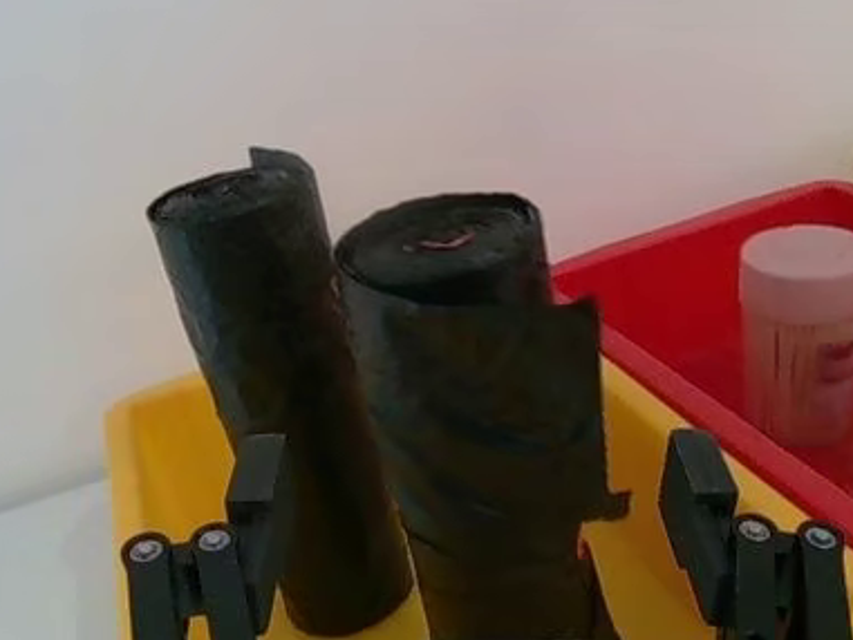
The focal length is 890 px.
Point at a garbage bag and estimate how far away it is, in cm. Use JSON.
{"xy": [482, 426], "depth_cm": 18.0}
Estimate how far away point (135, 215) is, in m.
0.41
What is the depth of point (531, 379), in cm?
17.4
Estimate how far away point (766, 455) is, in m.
0.26
